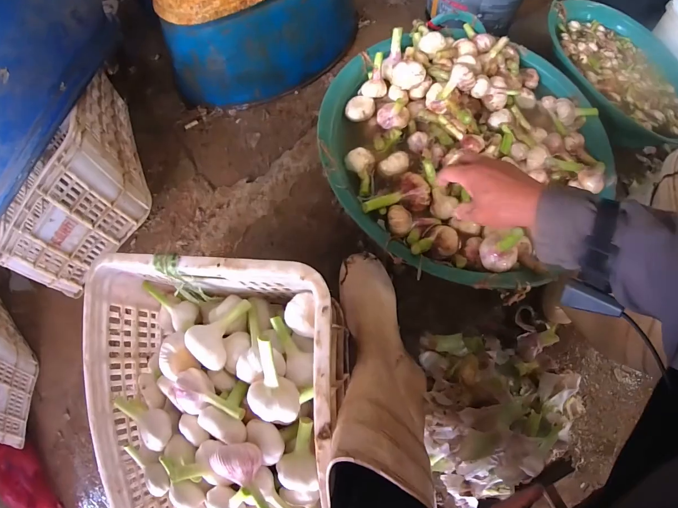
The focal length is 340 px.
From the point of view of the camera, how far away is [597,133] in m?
0.476

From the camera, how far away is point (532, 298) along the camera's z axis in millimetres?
558

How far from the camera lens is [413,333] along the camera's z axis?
582mm

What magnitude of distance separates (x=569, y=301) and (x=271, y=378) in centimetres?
32.1

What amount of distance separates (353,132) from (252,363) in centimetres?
41.2

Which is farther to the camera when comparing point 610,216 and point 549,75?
point 549,75

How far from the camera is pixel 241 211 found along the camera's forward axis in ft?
2.187

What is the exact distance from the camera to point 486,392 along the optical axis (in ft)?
1.403

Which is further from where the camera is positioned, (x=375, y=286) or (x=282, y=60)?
(x=282, y=60)

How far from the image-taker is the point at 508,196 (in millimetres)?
305

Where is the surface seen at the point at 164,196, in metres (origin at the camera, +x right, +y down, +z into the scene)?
(-0.407, -0.118, 0.696)

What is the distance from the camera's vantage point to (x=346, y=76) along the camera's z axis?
55.1 centimetres

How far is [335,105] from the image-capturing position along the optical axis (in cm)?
54.4

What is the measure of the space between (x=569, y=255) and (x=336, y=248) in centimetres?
43.9

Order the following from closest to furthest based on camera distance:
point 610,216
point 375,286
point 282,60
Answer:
point 610,216 → point 375,286 → point 282,60

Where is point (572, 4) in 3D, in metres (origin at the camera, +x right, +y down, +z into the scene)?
(0.575, -0.692, 0.571)

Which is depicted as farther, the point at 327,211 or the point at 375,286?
the point at 327,211

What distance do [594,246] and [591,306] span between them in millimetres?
65

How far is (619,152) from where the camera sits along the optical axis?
0.618 meters

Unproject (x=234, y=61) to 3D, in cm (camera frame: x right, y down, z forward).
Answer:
(-23.1, -36.2, 57.0)

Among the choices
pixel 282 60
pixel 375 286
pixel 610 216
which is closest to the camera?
pixel 610 216

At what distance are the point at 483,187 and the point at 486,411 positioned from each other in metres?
0.306

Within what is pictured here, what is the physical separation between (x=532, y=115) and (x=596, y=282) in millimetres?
456
